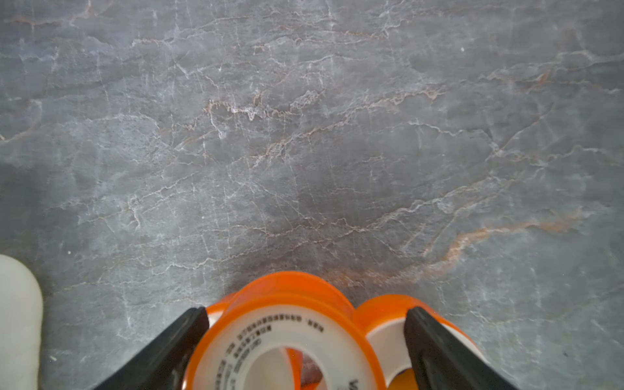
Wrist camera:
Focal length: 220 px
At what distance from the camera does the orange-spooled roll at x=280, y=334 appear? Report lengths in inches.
3.0 inches, roughly.
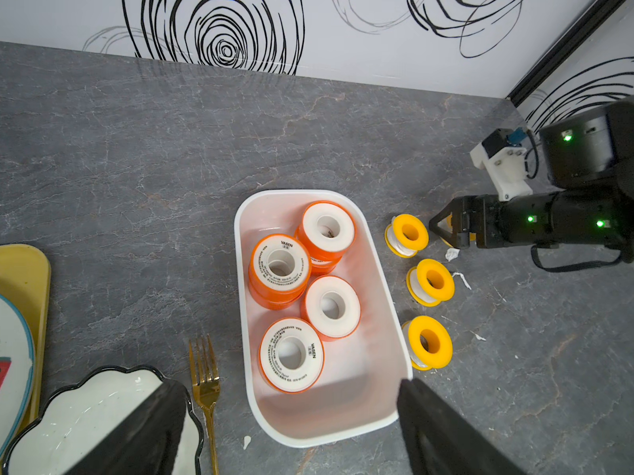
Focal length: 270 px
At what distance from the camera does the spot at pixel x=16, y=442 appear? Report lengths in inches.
6.8 inches, roughly.
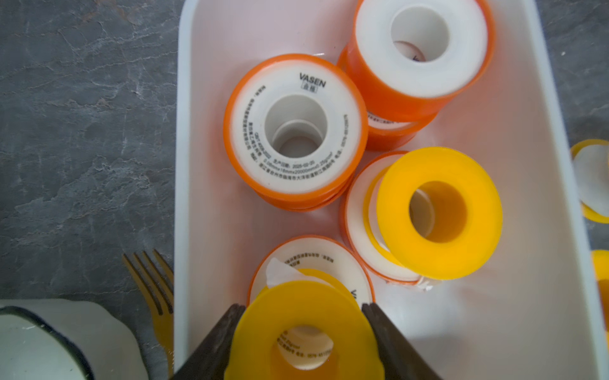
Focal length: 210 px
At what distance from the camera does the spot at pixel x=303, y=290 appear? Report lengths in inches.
3.1 inches, roughly.
